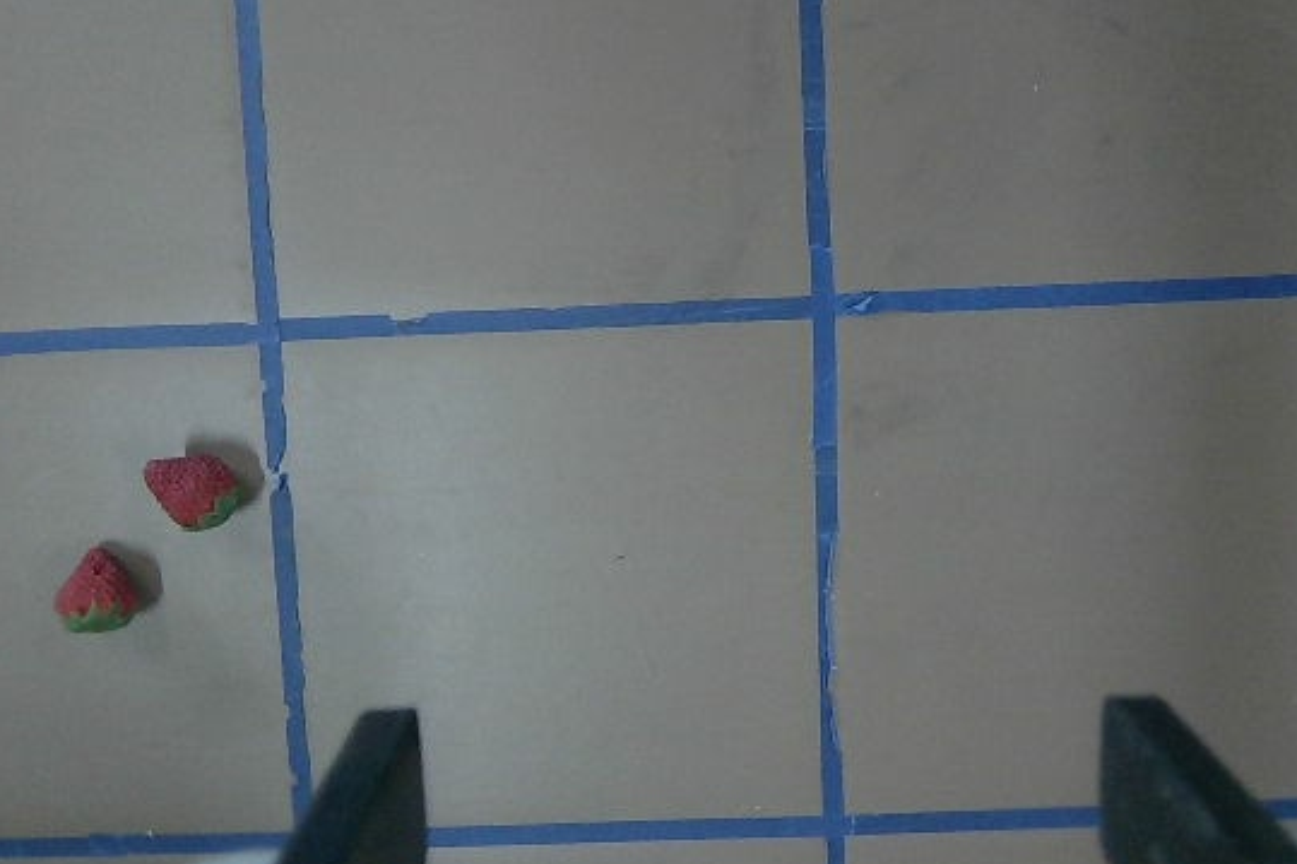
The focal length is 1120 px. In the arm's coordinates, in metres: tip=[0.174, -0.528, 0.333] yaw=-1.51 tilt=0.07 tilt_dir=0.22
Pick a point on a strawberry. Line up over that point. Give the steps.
Strawberry: at (193, 489)
Going straight down, the gripper lands at: (715, 435)
Gap right in the picture ≈ -0.221 m
Gap up in the picture ≈ -0.016 m
Picture right, in the arm's axes = (cos(yaw), sin(yaw)) = (cos(-1.51), sin(-1.51)) = (0.061, -0.998)
Picture up, in the arm's axes = (-sin(yaw), cos(yaw)) = (0.998, 0.061)
Move = gap right × picture right + gap up × picture up = -0.221 × (0.061, -0.998) + (-0.016) × (0.998, 0.061) = (-0.029, 0.220) m
New position = tip + move = (0.174, -0.528) + (-0.029, 0.220) = (0.145, -0.308) m
Length of the move = √((-0.029)² + 0.220²) = 0.222 m
Lined up to begin with (within 0.02 m)? 0.222 ≥ 0.02, so no
